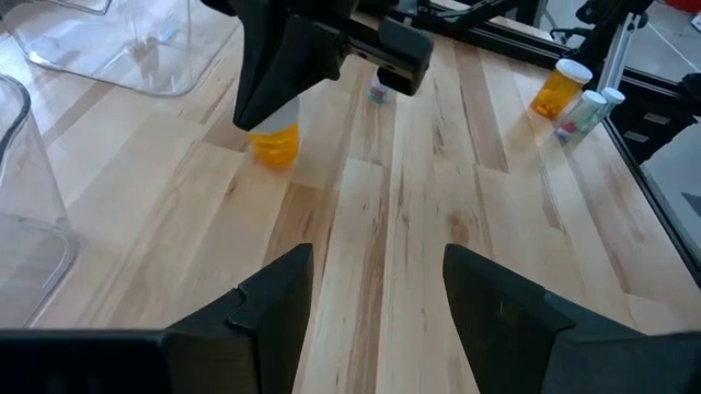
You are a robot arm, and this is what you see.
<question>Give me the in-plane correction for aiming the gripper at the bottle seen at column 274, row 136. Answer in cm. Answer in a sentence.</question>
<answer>Shift it 7.5 centimeters to the left and 0.6 centimeters up.</answer>
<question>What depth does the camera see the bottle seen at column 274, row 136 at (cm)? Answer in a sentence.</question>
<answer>Its depth is about 28.9 centimeters.</answer>
